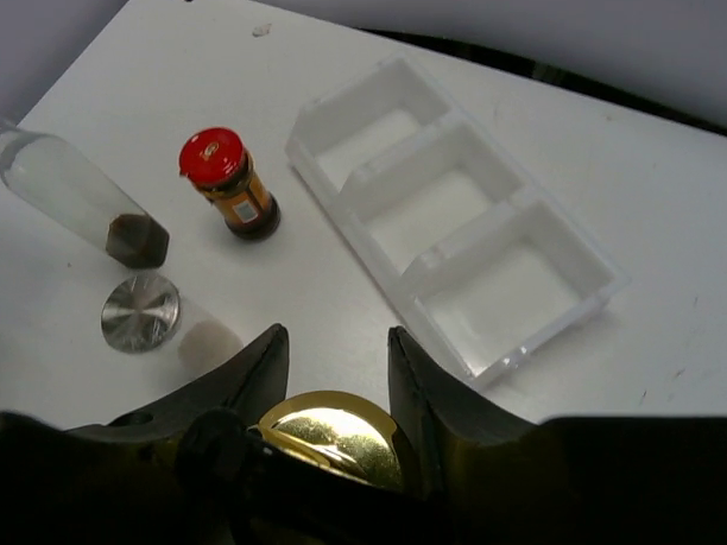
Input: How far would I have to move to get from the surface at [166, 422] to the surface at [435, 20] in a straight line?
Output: Roughly 70.9 cm
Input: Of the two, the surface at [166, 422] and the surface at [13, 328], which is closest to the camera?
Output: The surface at [166, 422]
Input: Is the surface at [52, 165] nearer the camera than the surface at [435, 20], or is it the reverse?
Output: The surface at [52, 165]
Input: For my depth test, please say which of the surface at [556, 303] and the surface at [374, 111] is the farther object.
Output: The surface at [374, 111]
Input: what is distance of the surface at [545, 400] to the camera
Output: Roughly 45.3 cm
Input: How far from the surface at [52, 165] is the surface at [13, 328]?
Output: Roughly 27.4 cm
